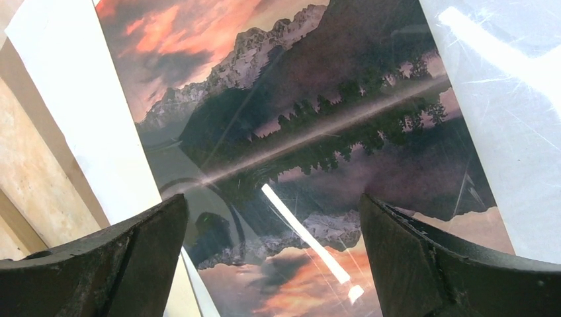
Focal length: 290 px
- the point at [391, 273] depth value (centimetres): 10.7
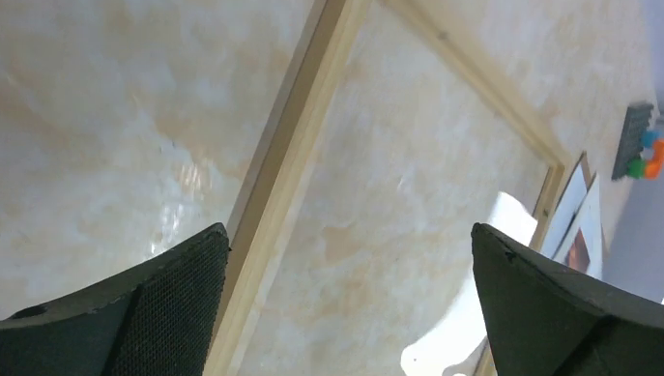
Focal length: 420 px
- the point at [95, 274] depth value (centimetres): 18.1
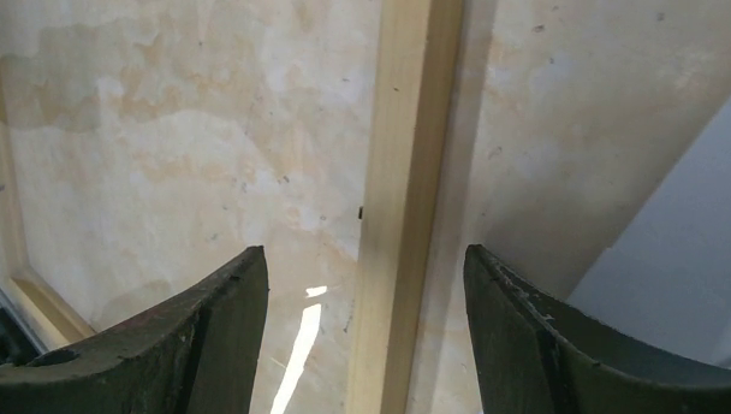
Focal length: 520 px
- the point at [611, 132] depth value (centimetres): 11.7
